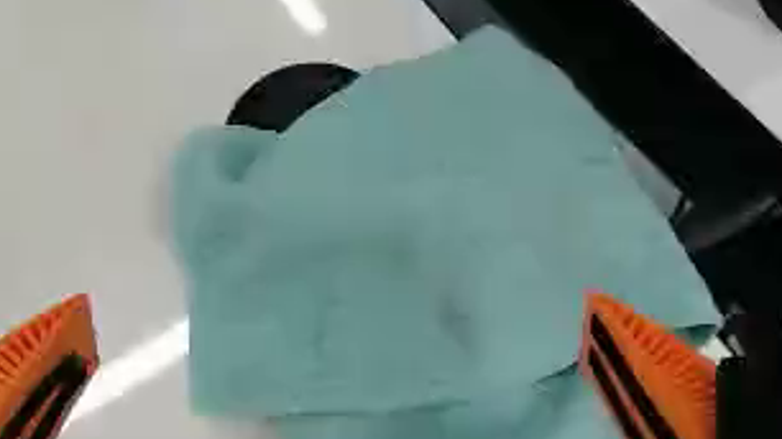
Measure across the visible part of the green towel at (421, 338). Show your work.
Actual size ≈ 18.2 cm
Edges: (278, 422), (653, 204)
Size in the image = sqrt((653 - 278)^2 + (422 - 204)^2) = 434 px
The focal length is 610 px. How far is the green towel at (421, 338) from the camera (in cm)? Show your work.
Distance = focal length * actual size / size in the image = 610 * 18.2 / 434 = 25.6 cm
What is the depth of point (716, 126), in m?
0.317
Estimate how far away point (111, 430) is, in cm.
24.9
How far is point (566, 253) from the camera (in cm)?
24.6
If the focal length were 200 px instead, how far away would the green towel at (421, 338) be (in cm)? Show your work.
Distance = focal length * actual size / size in the image = 200 * 18.2 / 434 = 8.4 cm
